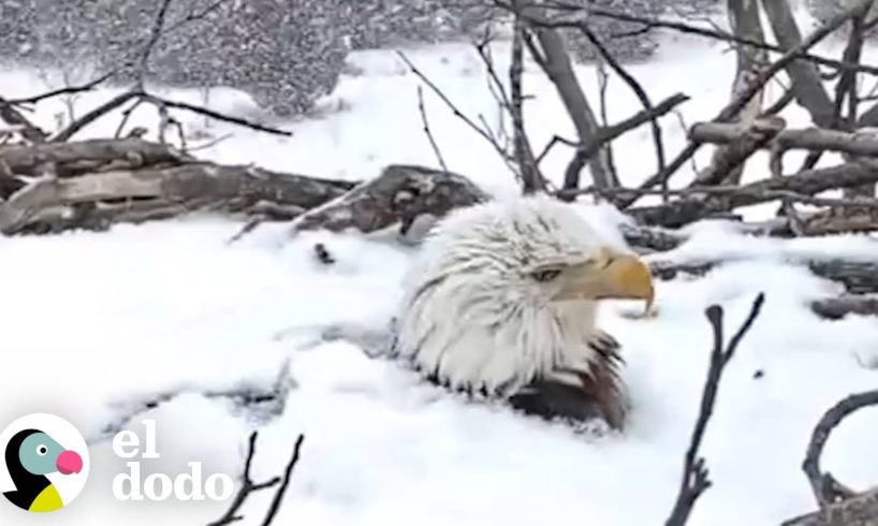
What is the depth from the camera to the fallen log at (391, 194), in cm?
270.8
